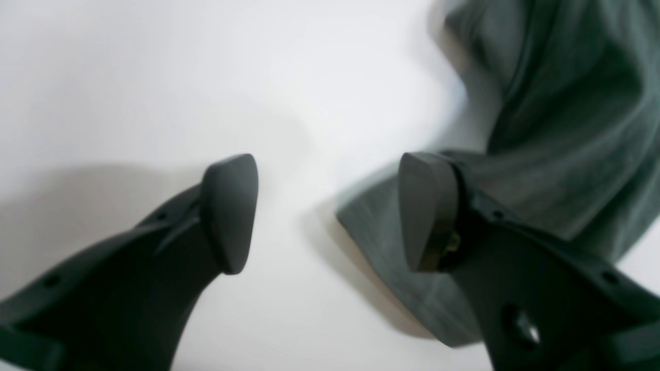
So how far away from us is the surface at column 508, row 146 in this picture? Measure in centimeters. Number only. 18.2
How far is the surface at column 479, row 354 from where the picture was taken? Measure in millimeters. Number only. 199
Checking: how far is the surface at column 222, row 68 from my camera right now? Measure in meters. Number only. 0.171
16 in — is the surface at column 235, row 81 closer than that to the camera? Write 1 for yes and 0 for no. 1
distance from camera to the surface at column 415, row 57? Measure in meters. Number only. 0.183
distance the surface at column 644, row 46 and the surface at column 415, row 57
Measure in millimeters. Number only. 134
